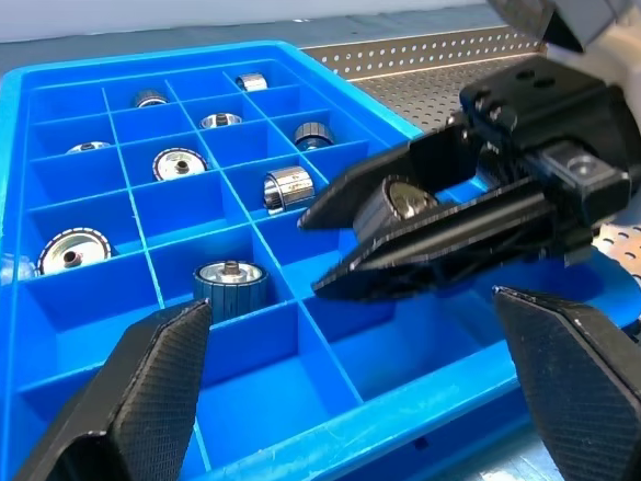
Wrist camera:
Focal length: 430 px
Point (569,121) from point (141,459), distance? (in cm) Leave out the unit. 13.8
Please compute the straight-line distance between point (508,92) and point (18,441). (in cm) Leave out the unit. 18.7
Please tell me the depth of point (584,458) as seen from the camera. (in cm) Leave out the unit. 7.2
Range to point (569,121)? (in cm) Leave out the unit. 12.9
